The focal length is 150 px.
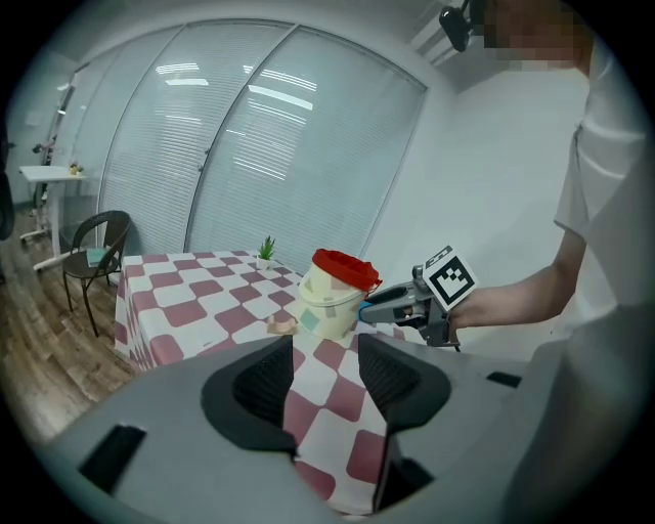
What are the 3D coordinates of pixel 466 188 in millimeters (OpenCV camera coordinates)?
(767, -405, 644)

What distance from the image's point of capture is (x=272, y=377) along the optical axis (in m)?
0.071

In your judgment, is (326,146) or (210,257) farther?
(326,146)

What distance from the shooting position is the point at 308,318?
1.226 ft

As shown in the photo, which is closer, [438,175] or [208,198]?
[208,198]

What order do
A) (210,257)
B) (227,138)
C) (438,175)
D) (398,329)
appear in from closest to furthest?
(210,257)
(398,329)
(227,138)
(438,175)

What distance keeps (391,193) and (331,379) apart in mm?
989

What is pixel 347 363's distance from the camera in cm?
31.5

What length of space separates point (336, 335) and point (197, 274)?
1.417 feet

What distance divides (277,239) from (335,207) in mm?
387

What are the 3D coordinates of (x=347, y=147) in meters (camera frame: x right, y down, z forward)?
(0.111, -0.671, 0.788)

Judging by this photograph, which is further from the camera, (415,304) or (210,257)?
(210,257)

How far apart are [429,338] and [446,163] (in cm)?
116.1

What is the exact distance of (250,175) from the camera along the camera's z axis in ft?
2.441

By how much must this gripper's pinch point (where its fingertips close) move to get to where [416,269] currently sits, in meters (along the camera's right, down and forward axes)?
(0.149, -0.038, 0.146)

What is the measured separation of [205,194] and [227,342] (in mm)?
896

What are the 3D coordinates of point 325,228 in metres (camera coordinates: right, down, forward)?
(-0.016, -0.193, 0.902)

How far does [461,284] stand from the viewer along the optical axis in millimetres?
176

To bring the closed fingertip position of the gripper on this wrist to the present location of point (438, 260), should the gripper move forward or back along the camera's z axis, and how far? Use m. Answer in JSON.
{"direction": "forward", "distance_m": 0.088}

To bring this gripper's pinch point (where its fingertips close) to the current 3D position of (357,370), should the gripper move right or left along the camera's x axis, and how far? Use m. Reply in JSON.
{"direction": "right", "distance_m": 0.058}

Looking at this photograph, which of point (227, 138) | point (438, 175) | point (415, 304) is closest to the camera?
point (415, 304)

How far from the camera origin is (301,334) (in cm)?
35.6

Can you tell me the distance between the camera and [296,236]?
0.885 m

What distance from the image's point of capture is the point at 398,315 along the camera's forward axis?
22.7 cm

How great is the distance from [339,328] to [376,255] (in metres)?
0.710

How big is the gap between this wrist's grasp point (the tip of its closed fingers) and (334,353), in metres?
0.279

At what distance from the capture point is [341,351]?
350 mm
